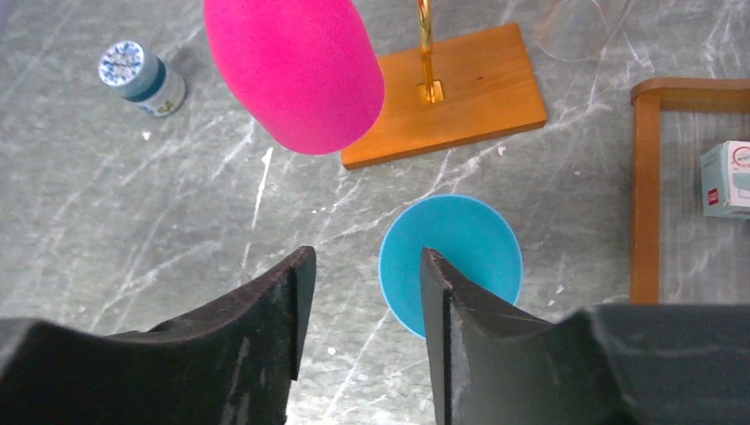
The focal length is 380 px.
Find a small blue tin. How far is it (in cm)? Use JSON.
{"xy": [139, 77], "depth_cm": 43.0}
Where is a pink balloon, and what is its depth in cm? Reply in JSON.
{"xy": [290, 46], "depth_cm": 16.0}
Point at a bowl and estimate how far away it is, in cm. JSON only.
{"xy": [448, 223], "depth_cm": 22.9}
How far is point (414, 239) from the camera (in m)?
0.232
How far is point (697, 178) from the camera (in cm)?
35.0
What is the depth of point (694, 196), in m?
0.347
